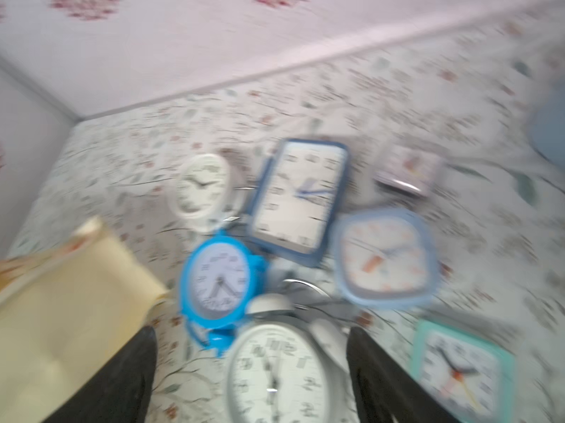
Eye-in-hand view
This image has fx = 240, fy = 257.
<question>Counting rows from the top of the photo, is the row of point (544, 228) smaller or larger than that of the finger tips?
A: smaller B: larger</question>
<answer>A</answer>
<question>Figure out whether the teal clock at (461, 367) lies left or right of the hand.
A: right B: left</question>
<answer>A</answer>
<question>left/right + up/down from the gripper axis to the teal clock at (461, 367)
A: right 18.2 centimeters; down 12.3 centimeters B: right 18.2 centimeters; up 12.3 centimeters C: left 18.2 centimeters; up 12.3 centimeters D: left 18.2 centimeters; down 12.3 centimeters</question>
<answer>A</answer>
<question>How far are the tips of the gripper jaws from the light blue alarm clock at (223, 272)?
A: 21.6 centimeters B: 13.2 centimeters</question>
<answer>A</answer>
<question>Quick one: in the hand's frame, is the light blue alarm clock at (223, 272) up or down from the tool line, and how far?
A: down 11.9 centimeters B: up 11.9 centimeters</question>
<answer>A</answer>
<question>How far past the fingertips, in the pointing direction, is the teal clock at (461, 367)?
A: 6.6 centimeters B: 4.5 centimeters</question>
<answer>A</answer>
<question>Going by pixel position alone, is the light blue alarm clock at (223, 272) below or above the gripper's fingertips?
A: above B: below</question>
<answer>A</answer>
